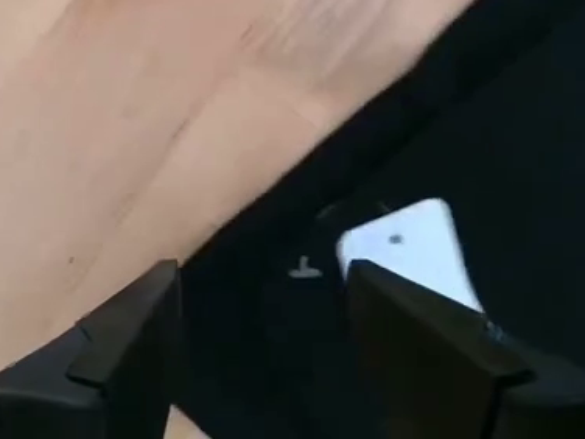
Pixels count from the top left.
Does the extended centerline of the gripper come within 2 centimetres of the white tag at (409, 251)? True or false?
False.
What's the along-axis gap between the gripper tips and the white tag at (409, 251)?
4.3 centimetres.
